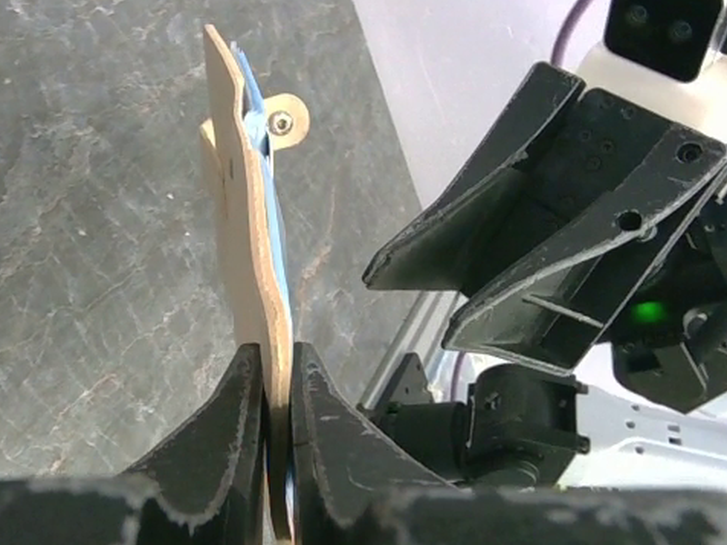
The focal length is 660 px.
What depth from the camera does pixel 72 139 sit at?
30.9 cm

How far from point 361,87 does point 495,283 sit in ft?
1.548

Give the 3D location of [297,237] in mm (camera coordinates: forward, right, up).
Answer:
(491, -51, 26)

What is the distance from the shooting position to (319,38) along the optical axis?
1.925ft

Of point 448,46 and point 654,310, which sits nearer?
point 654,310

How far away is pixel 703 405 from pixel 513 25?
0.438m

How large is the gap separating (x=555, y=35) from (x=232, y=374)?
63.5 cm

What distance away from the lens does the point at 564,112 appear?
274mm

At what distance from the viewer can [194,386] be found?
359 millimetres

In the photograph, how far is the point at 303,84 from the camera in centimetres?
54.2

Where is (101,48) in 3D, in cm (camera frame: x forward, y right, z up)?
(33.8, -14.0, 12.0)

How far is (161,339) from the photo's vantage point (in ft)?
1.117

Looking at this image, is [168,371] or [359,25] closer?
[168,371]

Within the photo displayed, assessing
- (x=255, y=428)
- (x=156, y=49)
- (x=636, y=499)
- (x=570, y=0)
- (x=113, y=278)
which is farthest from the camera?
(x=570, y=0)

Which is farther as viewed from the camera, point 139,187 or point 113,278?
point 139,187

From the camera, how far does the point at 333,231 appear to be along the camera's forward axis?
545 mm

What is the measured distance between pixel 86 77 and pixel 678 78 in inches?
10.65

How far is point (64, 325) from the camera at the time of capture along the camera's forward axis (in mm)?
287

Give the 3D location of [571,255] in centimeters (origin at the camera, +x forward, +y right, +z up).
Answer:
(23.3, 7.0, 0.6)

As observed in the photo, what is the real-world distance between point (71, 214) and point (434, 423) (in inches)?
12.94

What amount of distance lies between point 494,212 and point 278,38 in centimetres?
31.7

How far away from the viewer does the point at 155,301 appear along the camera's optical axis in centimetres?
34.2

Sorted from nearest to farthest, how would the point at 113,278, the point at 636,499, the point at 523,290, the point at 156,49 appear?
the point at 636,499, the point at 523,290, the point at 113,278, the point at 156,49
